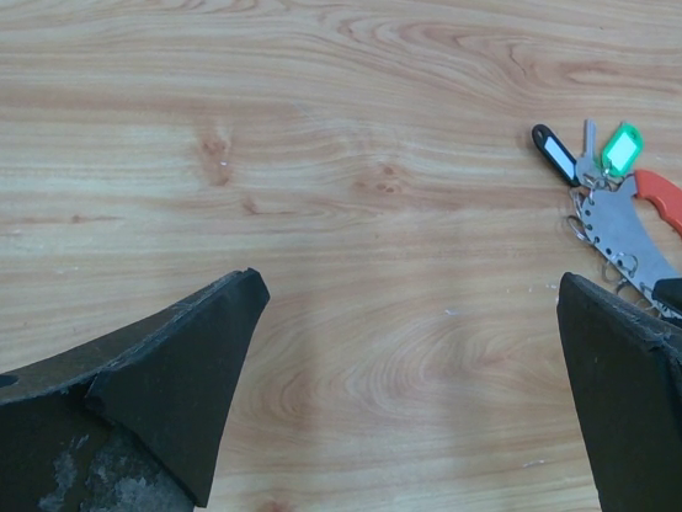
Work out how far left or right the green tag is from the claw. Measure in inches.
right: 5.7
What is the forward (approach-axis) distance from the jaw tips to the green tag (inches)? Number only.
7.2
